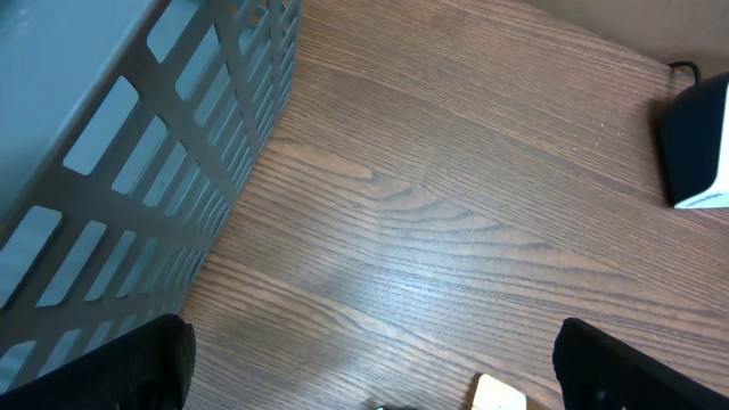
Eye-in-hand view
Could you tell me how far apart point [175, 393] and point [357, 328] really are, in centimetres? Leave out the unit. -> 23.6
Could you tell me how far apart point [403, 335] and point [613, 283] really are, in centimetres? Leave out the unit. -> 21.4
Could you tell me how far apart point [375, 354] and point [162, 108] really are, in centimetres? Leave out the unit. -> 26.1
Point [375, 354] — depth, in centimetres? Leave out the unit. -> 31.2
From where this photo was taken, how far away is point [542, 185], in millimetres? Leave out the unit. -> 367
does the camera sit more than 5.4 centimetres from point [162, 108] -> Yes.
